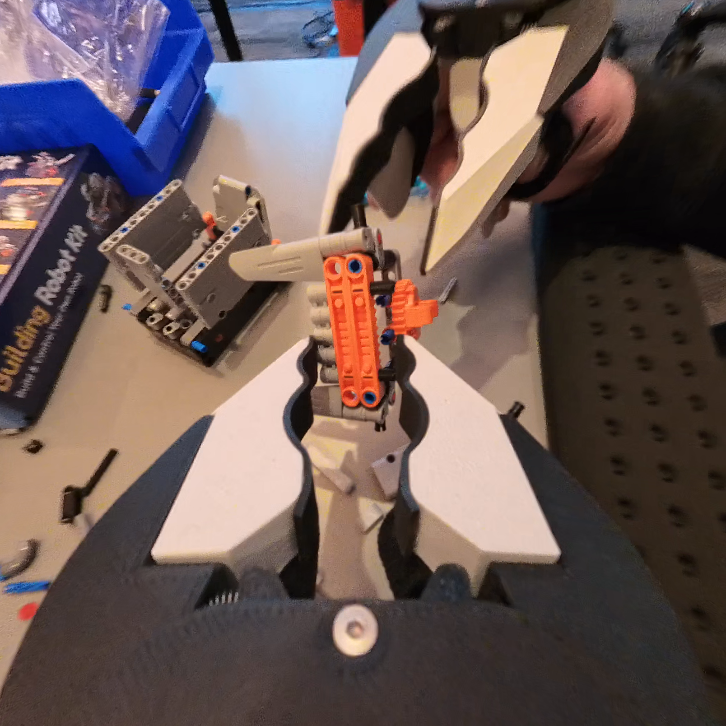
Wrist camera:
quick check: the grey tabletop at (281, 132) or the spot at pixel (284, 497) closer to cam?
the spot at pixel (284, 497)
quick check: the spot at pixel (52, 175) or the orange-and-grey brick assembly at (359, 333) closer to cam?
the orange-and-grey brick assembly at (359, 333)
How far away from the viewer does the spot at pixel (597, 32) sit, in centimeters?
approx. 13.5 centimeters
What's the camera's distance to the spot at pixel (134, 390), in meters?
approx. 0.258 meters
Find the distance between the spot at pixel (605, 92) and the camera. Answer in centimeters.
approx. 19.3 centimeters
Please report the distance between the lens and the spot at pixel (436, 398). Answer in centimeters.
approx. 9.9 centimeters
